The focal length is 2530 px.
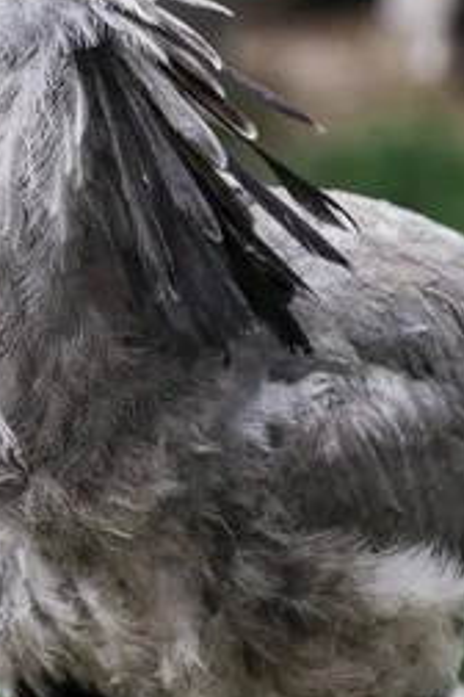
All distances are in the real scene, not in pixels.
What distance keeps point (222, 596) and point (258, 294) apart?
0.89 feet

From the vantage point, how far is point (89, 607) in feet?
7.49

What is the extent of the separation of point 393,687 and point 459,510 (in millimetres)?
185

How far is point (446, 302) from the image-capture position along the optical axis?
2.45 metres

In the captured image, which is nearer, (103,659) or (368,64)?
(103,659)

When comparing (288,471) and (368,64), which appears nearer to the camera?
(288,471)

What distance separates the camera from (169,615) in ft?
7.40

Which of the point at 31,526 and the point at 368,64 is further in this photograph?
the point at 368,64

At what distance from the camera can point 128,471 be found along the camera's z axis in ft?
7.15

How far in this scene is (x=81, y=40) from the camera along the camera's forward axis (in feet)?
7.01

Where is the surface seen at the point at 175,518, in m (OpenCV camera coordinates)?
(-0.05, 0.15, 2.20)

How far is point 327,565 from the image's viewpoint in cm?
225

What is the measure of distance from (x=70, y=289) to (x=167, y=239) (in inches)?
3.7

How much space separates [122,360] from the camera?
2.17 m

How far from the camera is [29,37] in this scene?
2156 millimetres

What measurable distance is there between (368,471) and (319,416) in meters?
0.07

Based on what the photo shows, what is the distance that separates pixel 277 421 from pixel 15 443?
23 cm

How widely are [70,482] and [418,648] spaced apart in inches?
15.5

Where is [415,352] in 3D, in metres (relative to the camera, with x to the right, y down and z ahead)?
(0.17, 0.00, 2.37)

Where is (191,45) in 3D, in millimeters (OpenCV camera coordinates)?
(-34, -259, 2169)

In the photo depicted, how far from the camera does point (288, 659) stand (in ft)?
7.48
